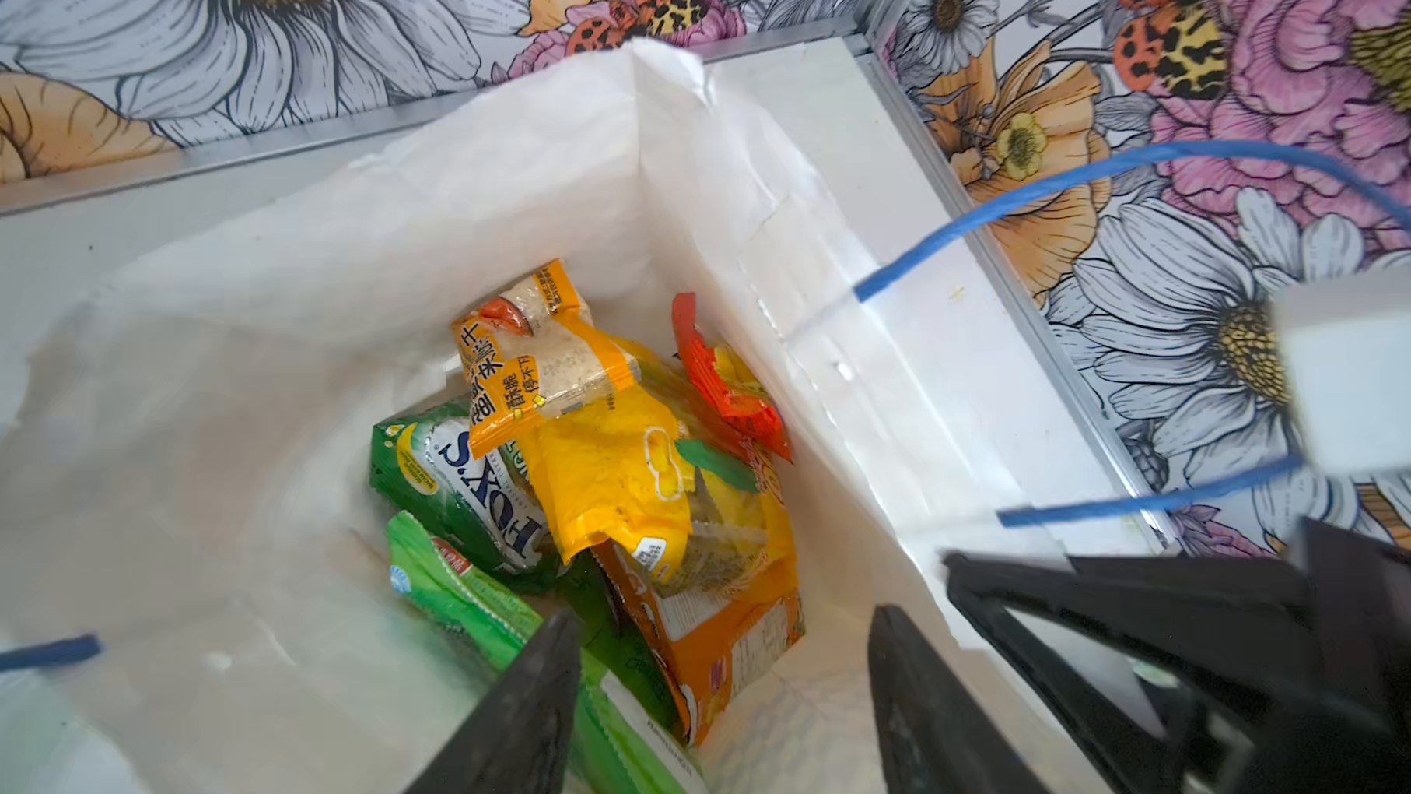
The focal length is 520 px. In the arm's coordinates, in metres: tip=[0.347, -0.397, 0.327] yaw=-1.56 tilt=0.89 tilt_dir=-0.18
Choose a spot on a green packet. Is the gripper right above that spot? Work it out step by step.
Green packet: pixel (630, 760)
Where the gripper would land: (633, 603)
Error right in the image ≈ -0.005 m
Error up in the image ≈ -0.047 m
Image right, in the arm's axes = (cos(yaw), sin(yaw)) = (cos(-1.56), sin(-1.56)) = (0.011, -1.000)
Image up, in the arm's axes = (-sin(yaw), cos(yaw)) = (1.000, 0.011)
Move = error right · image right + error up · image up = -0.005 · (0.011, -1.000) + (-0.047) · (1.000, 0.011) = (-0.047, 0.004) m
Target = tip + move = (0.347, -0.397) + (-0.047, 0.004) = (0.300, -0.393) m
Distance to move = √((-0.047)² + 0.004²) = 0.047 m
Lined up (within 0.02 m)? 0.047 ≥ 0.02, so no
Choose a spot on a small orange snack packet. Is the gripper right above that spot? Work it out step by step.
Small orange snack packet: pixel (541, 364)
Where the gripper would land: (633, 603)
Error right in the image ≈ -0.054 m
Error up in the image ≈ 0.097 m
Image right, in the arm's axes = (cos(yaw), sin(yaw)) = (cos(-1.56), sin(-1.56)) = (0.011, -1.000)
Image up, in the arm's axes = (-sin(yaw), cos(yaw)) = (1.000, 0.011)
Move = error right · image right + error up · image up = -0.054 · (0.011, -1.000) + 0.097 · (1.000, 0.011) = (0.096, 0.055) m
Target = tip + move = (0.347, -0.397) + (0.096, 0.055) = (0.443, -0.342) m
Distance to move = √(0.096² + 0.055²) = 0.111 m
Lined up (within 0.02 m)? 0.111 ≥ 0.02, so no
